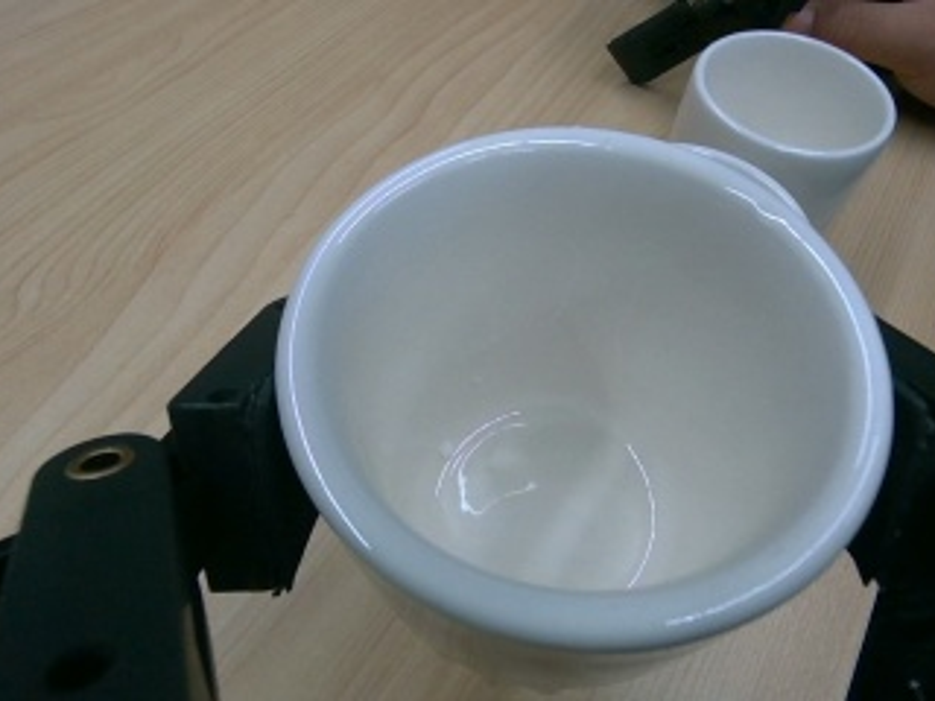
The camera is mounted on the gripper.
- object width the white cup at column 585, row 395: 7.4 cm.
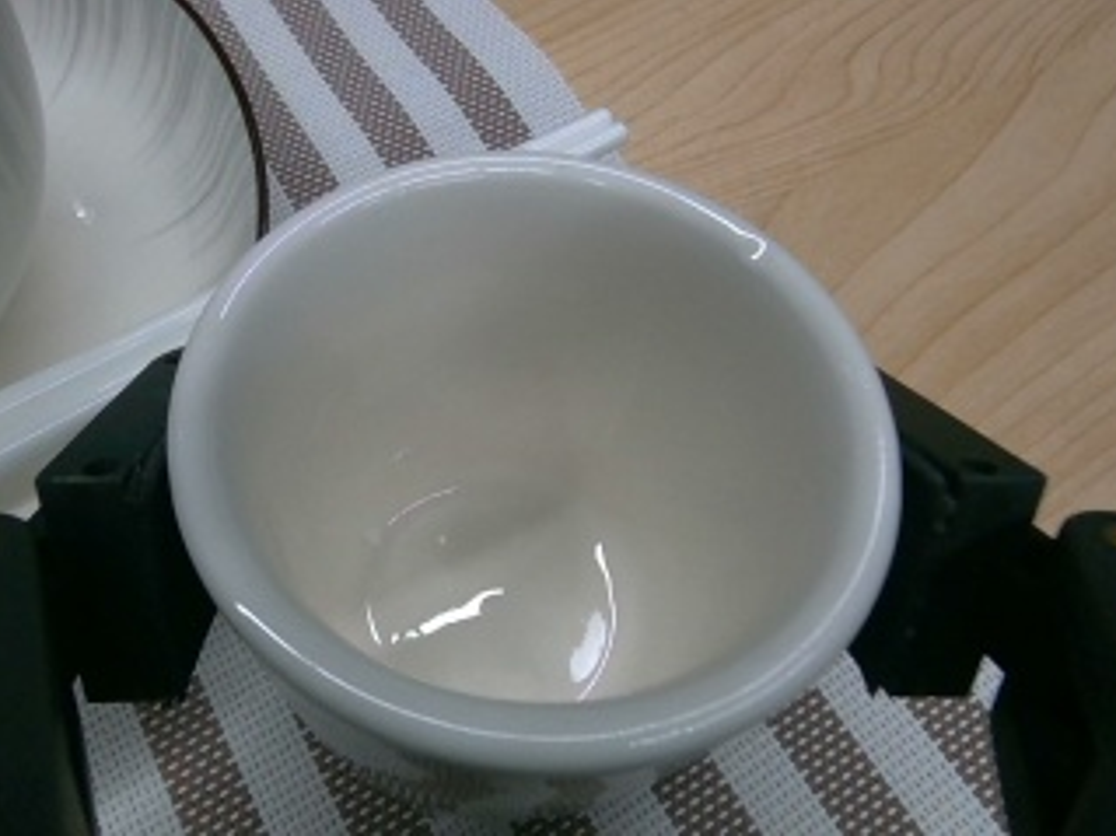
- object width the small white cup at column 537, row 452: 7.2 cm.
